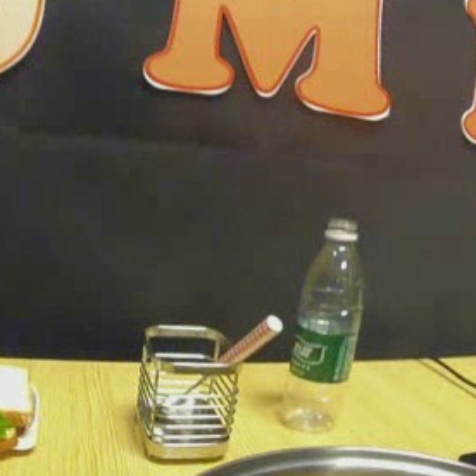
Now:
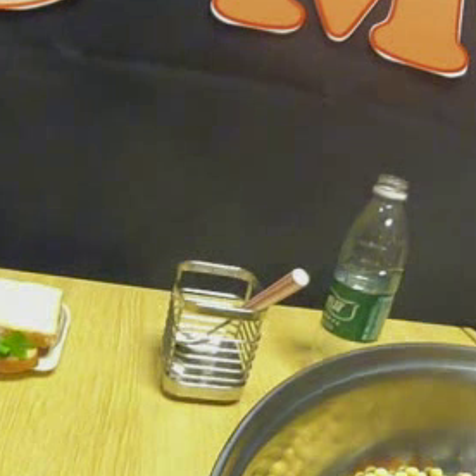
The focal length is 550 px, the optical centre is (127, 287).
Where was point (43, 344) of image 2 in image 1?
[21, 422]
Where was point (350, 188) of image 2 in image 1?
[291, 239]
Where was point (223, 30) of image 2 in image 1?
[156, 95]
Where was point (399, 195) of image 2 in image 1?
[350, 237]
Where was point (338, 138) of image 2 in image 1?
[272, 193]
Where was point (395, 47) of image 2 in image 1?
[321, 97]
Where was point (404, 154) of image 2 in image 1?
[337, 200]
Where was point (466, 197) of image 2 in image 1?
[402, 234]
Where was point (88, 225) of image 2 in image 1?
[37, 301]
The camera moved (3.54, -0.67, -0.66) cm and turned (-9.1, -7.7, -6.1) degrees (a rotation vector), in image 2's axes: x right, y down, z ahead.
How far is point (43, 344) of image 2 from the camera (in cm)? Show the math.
Same point in image 1: (21, 422)
Lens distortion: too large to triangulate
Depth ~ 46.5 cm
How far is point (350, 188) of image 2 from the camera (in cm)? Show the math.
Same point in image 1: (291, 239)
Lens distortion: too large to triangulate
Depth ~ 70.1 cm
